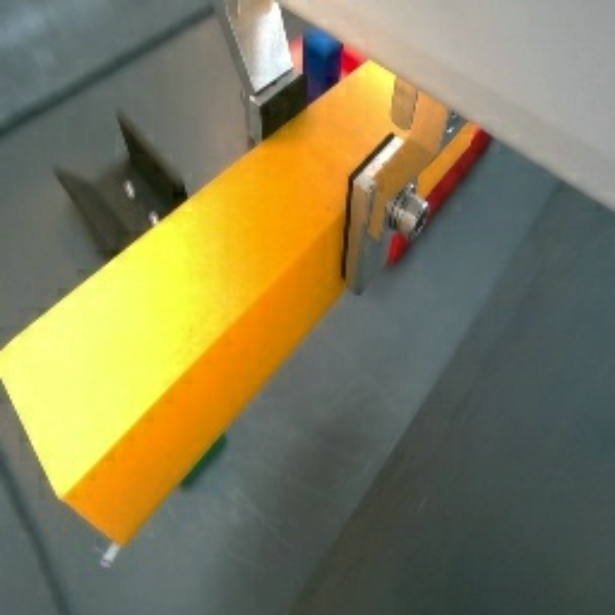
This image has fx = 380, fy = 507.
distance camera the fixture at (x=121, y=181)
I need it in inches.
17.1

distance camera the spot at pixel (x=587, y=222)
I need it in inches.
14.3

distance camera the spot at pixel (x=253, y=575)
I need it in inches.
10.8

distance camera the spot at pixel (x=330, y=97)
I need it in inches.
6.2

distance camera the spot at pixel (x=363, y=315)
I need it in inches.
14.6

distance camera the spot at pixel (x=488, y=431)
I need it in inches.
10.3

